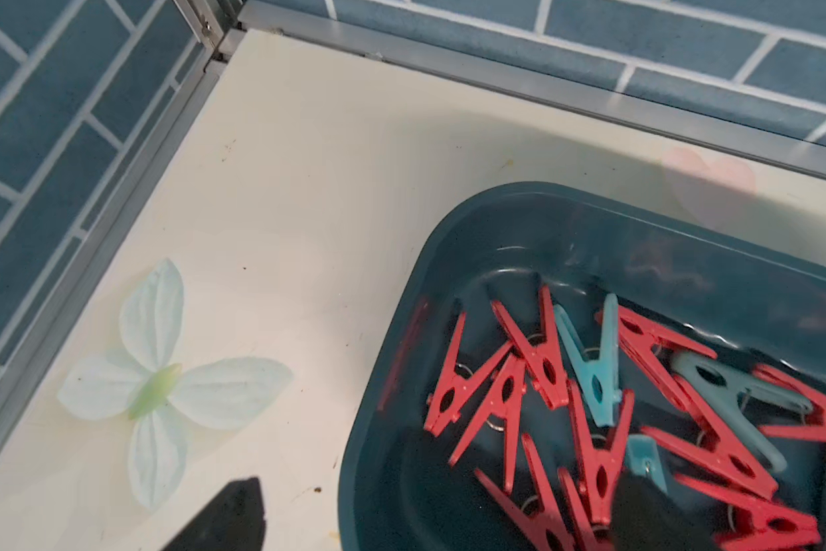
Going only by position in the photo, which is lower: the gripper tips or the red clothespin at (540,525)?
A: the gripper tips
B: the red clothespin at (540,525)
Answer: B
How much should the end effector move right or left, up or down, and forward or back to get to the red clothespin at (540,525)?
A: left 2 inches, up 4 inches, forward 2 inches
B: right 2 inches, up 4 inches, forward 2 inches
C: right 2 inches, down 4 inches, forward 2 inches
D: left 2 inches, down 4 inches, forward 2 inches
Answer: C
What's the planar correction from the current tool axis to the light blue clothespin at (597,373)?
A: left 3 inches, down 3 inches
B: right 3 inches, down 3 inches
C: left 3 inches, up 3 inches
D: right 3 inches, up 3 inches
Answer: B
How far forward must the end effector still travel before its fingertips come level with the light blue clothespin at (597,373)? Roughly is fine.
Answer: 4 inches
